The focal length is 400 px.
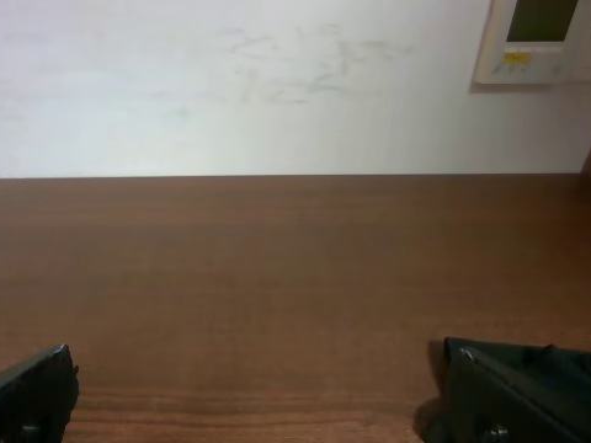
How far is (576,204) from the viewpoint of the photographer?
23.06 inches

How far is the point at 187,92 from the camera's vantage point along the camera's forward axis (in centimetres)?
55.4

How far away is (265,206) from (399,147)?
24.3 centimetres

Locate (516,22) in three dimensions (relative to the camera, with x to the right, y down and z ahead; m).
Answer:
(0.291, -0.264, 0.551)

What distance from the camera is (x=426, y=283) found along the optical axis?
0.41m

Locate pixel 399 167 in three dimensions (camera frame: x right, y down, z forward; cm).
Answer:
(16.4, -8.6, 65.5)

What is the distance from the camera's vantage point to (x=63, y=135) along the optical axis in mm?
560

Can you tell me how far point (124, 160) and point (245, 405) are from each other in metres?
0.45

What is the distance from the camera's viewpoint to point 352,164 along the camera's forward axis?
64.2 centimetres

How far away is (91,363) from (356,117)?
476 mm

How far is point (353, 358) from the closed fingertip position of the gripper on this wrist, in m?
0.24

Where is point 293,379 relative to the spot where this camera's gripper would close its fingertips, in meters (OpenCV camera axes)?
(0.007, 0.084, 0.205)

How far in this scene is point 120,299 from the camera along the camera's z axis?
363 mm

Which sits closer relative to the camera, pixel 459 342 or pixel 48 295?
pixel 459 342

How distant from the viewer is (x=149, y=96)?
550 mm

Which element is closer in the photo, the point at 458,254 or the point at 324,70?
the point at 458,254

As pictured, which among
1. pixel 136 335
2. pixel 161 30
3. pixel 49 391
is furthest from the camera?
pixel 161 30

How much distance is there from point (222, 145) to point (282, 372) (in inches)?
15.31

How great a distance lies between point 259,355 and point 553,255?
0.36m

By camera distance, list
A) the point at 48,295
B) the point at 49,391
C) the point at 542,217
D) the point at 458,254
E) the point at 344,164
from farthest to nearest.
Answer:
the point at 344,164, the point at 542,217, the point at 458,254, the point at 48,295, the point at 49,391

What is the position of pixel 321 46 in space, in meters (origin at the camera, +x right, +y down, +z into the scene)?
(0.035, -0.239, 0.547)

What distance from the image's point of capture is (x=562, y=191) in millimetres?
627

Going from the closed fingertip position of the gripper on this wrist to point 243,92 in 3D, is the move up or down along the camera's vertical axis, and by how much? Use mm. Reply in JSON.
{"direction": "up", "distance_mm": 218}

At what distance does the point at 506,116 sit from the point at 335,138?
26.0cm

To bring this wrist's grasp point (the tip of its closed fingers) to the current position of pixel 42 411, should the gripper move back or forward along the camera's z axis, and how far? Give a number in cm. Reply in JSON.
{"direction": "back", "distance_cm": 1.8}

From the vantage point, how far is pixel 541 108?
0.63m
